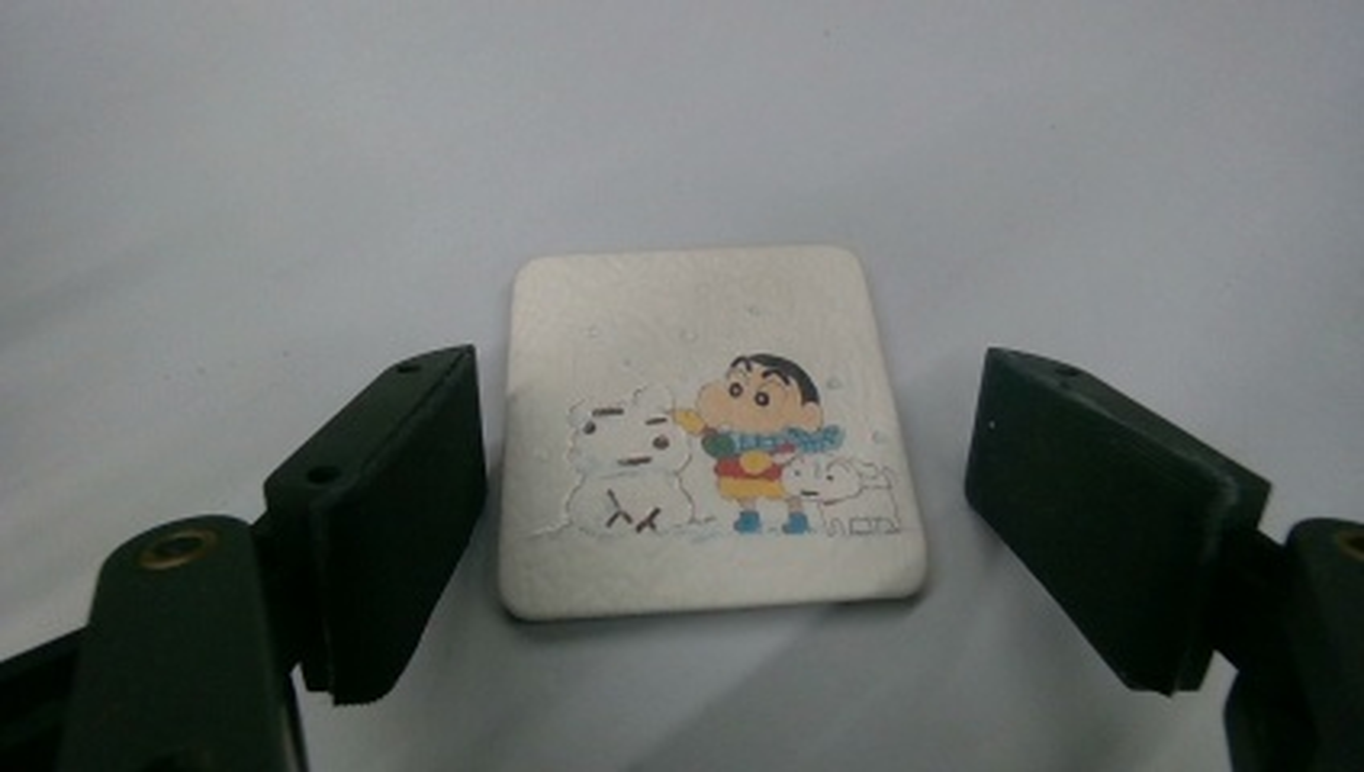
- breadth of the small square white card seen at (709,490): 56 mm
